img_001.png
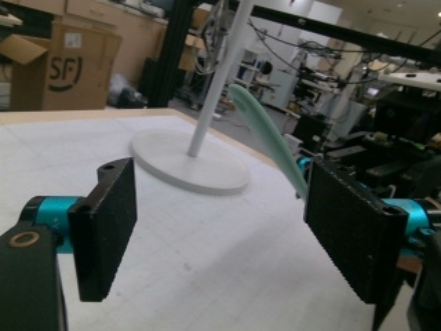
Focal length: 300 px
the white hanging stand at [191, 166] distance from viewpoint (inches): 18.3
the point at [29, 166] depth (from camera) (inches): 13.2
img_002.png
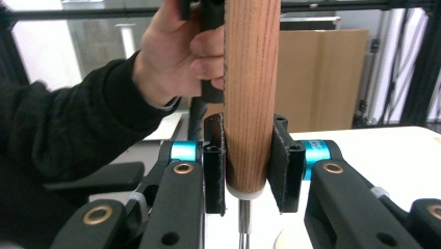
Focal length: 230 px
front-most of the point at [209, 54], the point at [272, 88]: point at [272, 88]
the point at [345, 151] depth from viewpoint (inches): 18.7
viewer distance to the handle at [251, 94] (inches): 3.2
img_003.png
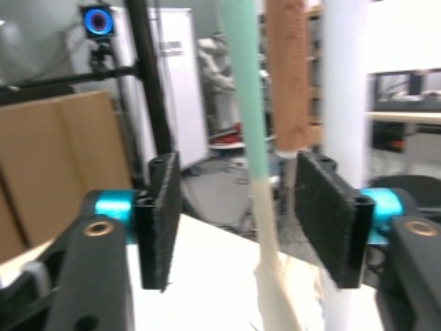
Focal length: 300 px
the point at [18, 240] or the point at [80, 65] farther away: point at [80, 65]
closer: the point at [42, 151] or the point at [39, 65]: point at [42, 151]
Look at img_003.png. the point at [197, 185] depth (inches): 99.7
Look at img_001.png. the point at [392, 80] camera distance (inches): 9.5
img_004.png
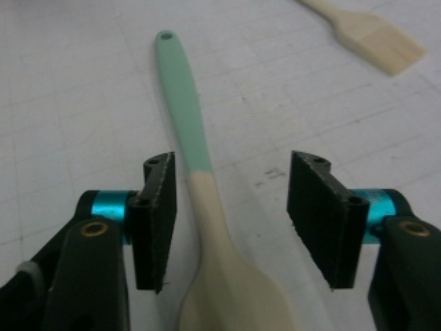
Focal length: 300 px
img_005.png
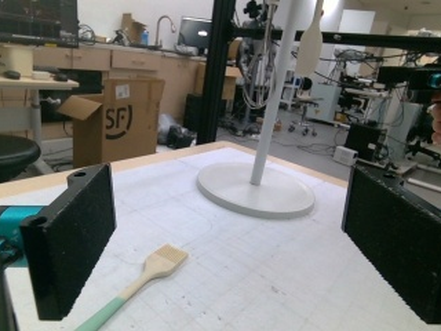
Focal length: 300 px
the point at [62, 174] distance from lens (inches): 19.2
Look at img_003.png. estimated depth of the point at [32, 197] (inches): 68.9
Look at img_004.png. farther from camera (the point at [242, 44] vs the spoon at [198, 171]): point at [242, 44]
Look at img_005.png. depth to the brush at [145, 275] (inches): 11.5
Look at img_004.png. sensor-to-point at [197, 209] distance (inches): 5.0
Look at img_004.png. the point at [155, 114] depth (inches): 6.1
